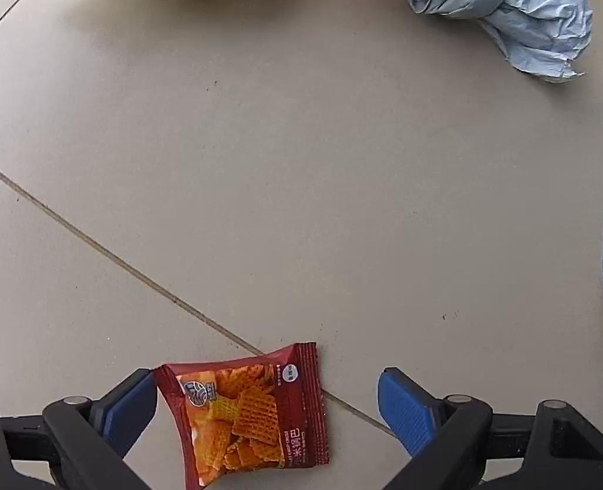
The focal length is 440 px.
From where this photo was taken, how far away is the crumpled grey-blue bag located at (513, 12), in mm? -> 220 millimeters
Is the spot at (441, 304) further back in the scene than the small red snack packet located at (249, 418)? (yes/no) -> Yes
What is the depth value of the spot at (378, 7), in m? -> 0.23 meters
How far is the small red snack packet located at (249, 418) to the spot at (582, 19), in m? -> 0.30 meters
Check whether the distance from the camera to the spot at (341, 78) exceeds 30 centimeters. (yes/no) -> No
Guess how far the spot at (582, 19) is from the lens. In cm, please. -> 21 centimeters
